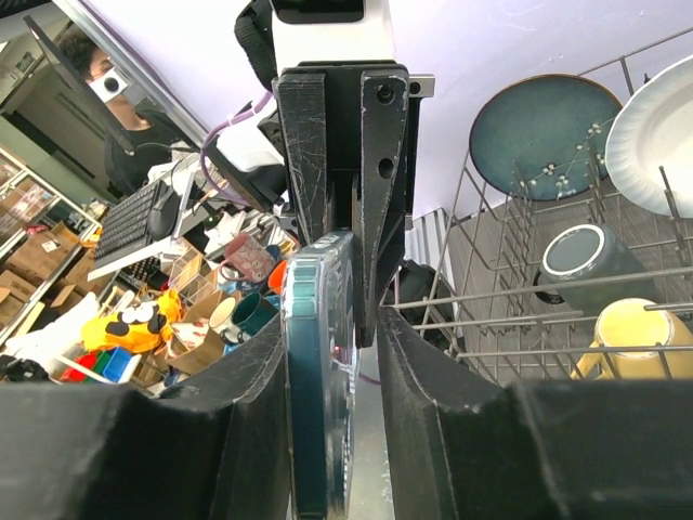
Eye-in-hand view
Tell me the distance from the camera to the spot at (169, 315).
(A) 2586 millimetres (B) 545 millimetres (C) 915 millimetres (D) 1538 millimetres
A

Find the distance between the spot at (553, 489) and the camera.
(A) 29 millimetres (B) 47 millimetres
A

The spot at (125, 216) — depth?
(A) 470 millimetres (B) 882 millimetres
B

At what distance from the camera does the spot at (553, 107) appear?
(A) 970 millimetres (B) 215 millimetres (C) 356 millimetres (D) 587 millimetres
D

I want the one farther from the camera, the spot at (522, 222) or the spot at (97, 464).
(A) the spot at (522, 222) (B) the spot at (97, 464)
A

How much distance separates the camera from the spot at (501, 257)?
(A) 1240 millimetres (B) 702 millimetres (C) 3866 millimetres (D) 2190 millimetres
B

I'm wondering how far the spot at (553, 107) is from the spot at (501, 257).
(A) 366 millimetres (B) 240 millimetres
B

